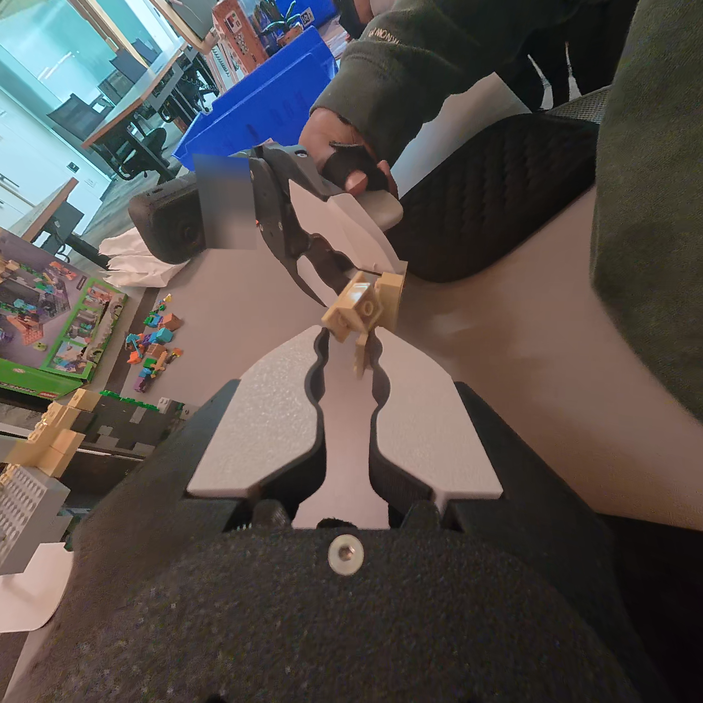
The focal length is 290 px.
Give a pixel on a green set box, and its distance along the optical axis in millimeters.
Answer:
(45, 323), 433 millimeters

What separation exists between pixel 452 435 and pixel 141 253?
0.62 metres

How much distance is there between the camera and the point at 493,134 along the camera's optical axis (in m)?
0.28

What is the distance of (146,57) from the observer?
3921mm

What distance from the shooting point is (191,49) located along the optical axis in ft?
10.87

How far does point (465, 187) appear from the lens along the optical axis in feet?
0.86

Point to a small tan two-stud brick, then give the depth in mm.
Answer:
(352,310), 122 mm

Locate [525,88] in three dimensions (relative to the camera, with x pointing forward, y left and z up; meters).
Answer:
(0.763, -0.450, 0.680)

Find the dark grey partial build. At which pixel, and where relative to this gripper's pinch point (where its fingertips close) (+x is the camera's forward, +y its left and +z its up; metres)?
(125, 422), offset (0.139, 0.215, -0.077)

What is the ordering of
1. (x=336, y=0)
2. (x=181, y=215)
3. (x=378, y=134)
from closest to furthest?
(x=181, y=215) < (x=378, y=134) < (x=336, y=0)

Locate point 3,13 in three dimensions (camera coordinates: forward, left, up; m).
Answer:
(3.567, 4.214, 4.085)

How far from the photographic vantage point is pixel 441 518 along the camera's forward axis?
6.4cm

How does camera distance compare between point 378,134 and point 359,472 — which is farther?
point 378,134

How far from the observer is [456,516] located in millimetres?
60

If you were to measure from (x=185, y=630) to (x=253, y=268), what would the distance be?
0.40 metres

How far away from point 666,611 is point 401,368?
0.445ft

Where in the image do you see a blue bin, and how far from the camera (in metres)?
(262, 110), 0.457 metres

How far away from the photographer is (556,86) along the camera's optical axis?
0.74 metres

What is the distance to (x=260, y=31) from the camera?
765 millimetres

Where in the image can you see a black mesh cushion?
(494, 197)

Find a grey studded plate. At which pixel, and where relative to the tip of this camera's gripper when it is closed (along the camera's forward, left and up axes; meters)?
(22,502), offset (0.050, 0.215, -0.108)

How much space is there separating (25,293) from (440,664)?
2.067 feet

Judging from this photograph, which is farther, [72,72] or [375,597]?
[72,72]
